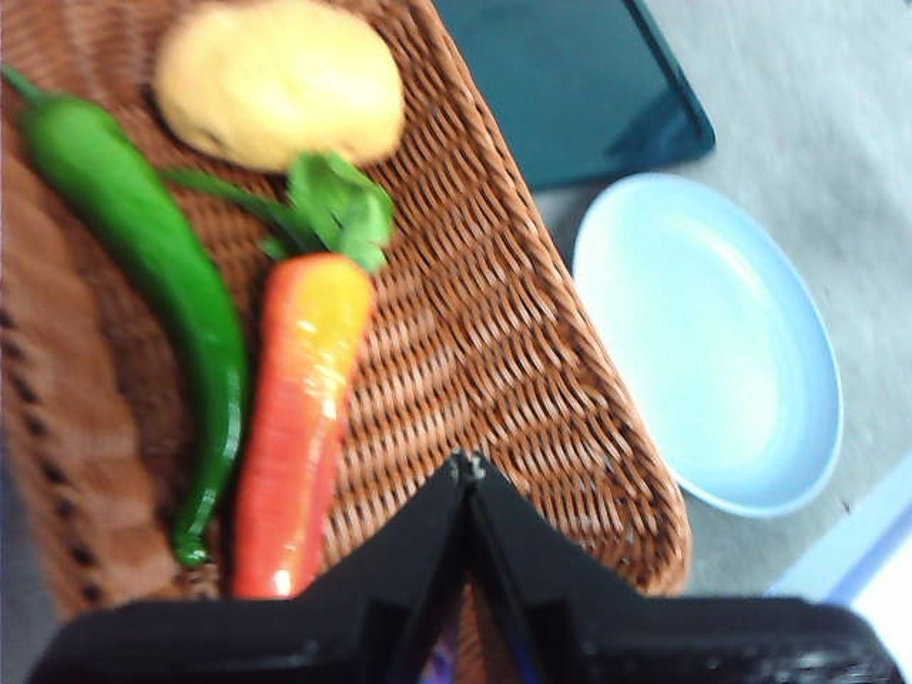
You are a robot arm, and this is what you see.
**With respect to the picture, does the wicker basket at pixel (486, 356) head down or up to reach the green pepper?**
up

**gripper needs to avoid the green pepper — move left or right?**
right

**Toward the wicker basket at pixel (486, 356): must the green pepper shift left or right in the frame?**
right

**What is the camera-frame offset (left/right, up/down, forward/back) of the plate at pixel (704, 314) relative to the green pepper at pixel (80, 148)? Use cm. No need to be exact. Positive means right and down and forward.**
27, 5, 19

